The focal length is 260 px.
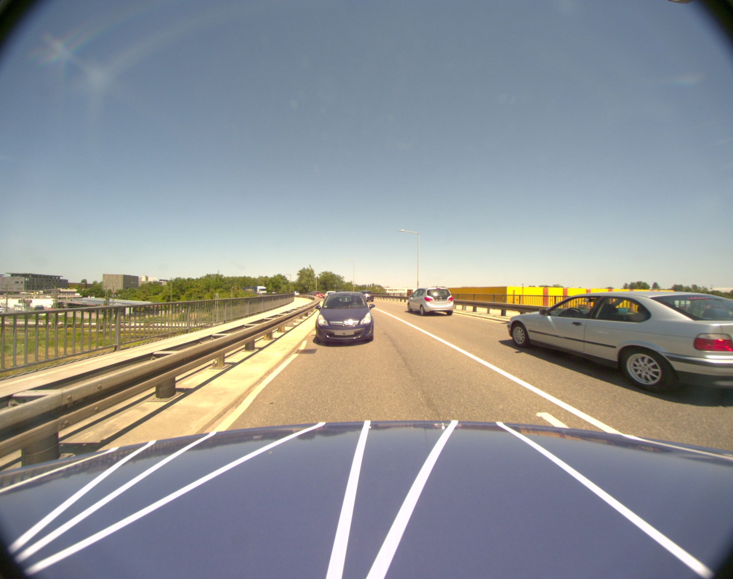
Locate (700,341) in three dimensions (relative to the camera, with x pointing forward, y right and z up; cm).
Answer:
(306, 396, -59)

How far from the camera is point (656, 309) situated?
361cm

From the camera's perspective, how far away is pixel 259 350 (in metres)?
6.67

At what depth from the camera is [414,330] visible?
9981mm

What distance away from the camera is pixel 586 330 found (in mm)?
4502

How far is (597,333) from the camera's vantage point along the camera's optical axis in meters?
4.23

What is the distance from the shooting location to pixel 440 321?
496 inches

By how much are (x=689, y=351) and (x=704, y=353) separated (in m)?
0.12

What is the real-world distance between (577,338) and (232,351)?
20.4 ft

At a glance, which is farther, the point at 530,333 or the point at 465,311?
the point at 465,311

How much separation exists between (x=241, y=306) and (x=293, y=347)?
6.09 m

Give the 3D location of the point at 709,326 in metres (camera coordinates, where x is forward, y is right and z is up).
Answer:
(2.98, 3.96, -0.40)

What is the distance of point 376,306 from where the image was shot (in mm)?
24160

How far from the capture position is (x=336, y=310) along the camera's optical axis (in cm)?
929

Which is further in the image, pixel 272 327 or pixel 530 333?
pixel 272 327

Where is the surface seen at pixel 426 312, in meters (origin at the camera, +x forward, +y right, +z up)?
(13.70, 3.10, -1.09)

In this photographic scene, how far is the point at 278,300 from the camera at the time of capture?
1913 cm

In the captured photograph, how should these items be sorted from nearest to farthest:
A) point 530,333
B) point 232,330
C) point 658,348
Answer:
point 658,348 → point 530,333 → point 232,330

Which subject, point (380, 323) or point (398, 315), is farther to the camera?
point (398, 315)

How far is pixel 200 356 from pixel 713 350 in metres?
6.94

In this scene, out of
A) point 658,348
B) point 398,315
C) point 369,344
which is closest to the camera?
point 658,348

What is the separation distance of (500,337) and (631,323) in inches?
180

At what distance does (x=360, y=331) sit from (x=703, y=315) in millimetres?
5761
